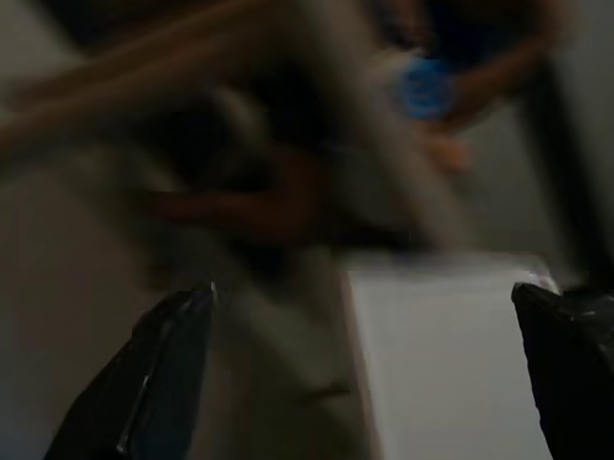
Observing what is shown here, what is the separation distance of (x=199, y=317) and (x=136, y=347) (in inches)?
0.70

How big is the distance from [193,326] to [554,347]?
68 mm

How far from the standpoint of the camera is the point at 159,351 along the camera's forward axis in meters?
0.082

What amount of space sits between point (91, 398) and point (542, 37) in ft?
3.164

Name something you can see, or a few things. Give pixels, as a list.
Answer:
- white lid [460, 388]

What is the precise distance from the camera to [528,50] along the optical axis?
2.855 feet

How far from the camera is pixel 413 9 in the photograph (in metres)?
0.851

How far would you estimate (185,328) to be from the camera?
9.4 centimetres

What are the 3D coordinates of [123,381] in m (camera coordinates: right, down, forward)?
(-0.028, 0.023, 0.077)

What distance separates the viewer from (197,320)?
0.100 metres

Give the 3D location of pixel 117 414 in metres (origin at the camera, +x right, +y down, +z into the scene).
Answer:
(-0.027, 0.026, 0.071)

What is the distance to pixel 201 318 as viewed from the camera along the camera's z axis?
103mm

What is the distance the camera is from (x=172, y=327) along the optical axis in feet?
0.291

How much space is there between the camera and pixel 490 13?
3.022ft
